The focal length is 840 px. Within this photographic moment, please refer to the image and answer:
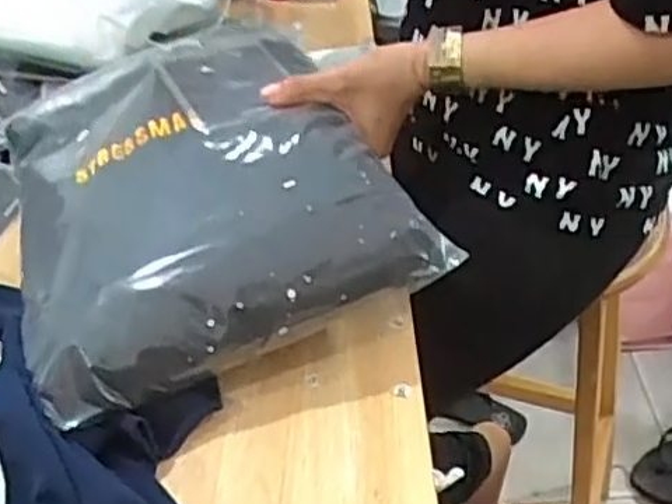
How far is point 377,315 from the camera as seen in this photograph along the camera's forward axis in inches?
23.09

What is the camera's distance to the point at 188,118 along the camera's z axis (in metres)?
0.598

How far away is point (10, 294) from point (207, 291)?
0.176 meters

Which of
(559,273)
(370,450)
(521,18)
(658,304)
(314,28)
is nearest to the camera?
(370,450)

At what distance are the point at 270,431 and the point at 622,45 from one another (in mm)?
331

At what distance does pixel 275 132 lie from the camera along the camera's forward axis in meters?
0.597

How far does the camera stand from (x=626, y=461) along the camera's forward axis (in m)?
1.383

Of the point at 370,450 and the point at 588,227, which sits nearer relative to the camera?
the point at 370,450

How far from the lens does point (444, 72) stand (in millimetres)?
597

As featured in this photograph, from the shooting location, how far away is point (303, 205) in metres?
0.524

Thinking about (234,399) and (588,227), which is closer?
(234,399)

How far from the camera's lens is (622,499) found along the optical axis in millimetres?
1370

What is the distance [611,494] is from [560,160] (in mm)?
919

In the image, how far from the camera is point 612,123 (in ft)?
2.028

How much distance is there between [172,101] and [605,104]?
0.312m

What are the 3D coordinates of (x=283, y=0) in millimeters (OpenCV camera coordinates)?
(-60, -288, 971)

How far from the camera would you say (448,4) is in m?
0.655

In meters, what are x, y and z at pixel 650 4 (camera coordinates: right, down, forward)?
(0.193, -0.152, 0.512)

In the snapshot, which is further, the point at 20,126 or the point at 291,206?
the point at 20,126

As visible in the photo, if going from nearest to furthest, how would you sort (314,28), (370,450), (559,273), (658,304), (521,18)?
(370,450) → (521,18) → (559,273) → (314,28) → (658,304)

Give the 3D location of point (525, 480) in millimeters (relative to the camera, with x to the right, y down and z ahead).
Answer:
(316, 381, 1389)

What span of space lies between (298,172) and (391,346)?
0.447 feet

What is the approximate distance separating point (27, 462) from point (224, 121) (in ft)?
0.864
